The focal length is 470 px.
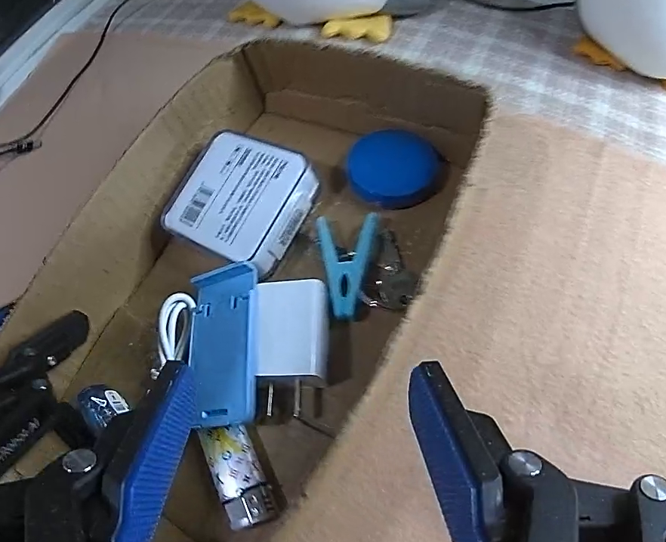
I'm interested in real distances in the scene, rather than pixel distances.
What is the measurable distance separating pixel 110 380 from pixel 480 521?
223mm

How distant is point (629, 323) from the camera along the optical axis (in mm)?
204

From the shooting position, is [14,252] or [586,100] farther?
[14,252]

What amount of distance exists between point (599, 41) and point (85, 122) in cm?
43.1

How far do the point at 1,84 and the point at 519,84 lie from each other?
561 mm

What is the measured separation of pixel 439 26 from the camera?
13.09 inches

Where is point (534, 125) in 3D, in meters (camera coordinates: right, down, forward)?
(0.130, -0.090, 0.268)

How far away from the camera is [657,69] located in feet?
0.826

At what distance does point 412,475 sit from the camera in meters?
0.195

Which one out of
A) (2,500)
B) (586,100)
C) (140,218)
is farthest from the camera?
(586,100)

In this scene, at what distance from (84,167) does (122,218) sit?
0.132 meters

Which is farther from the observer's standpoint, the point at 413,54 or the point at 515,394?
the point at 413,54

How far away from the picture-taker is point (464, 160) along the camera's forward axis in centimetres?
25.0

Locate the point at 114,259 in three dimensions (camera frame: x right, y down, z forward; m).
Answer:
(-0.124, -0.006, 0.244)

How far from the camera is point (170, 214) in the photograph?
0.250 meters

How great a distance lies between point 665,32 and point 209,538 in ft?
1.302

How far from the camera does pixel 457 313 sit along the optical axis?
0.739ft

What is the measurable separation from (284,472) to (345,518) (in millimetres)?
35

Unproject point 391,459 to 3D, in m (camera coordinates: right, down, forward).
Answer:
(0.027, 0.086, 0.200)

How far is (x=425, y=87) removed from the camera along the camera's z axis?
0.224 m

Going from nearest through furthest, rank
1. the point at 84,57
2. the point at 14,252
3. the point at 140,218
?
the point at 140,218
the point at 14,252
the point at 84,57

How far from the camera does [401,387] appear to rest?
214 millimetres

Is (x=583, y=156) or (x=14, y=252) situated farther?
(x=14, y=252)
